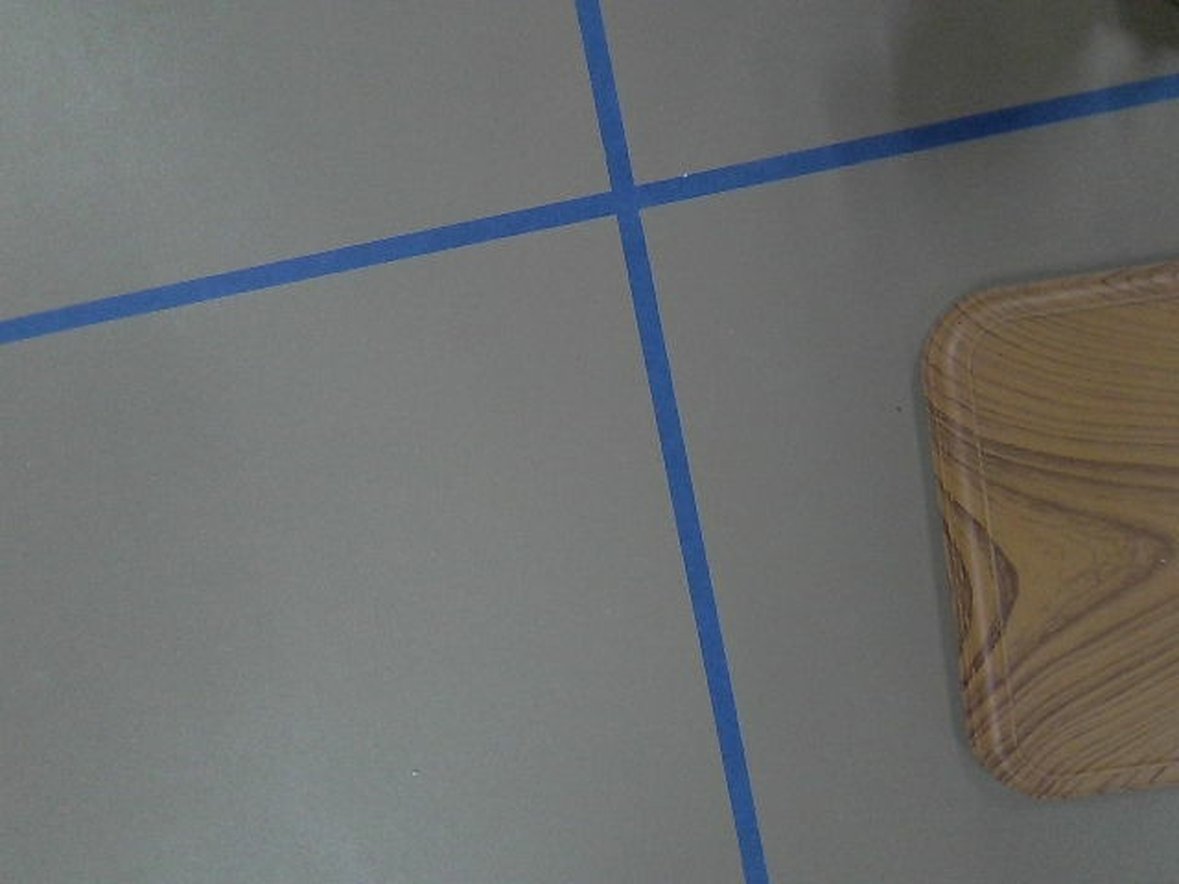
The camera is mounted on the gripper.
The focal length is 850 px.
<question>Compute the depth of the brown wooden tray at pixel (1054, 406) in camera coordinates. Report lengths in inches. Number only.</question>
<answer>13.8</answer>
